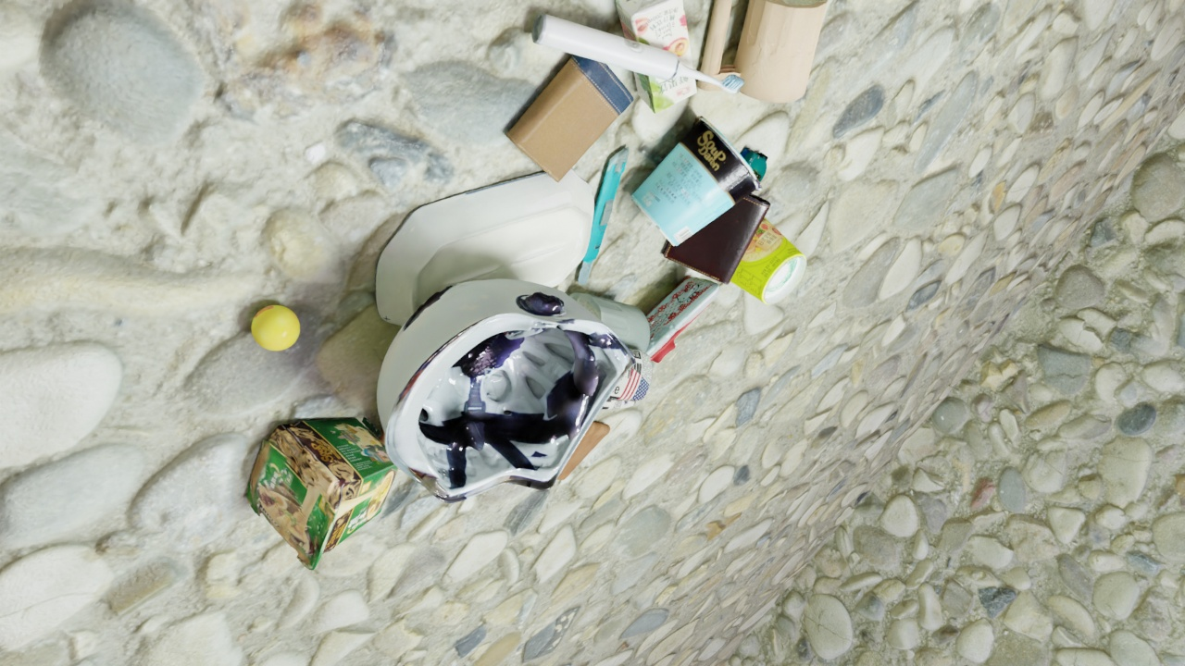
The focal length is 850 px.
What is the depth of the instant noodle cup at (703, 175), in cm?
96.7
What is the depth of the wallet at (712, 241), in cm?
107.0
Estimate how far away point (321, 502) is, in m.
0.831
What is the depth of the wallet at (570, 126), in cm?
82.0
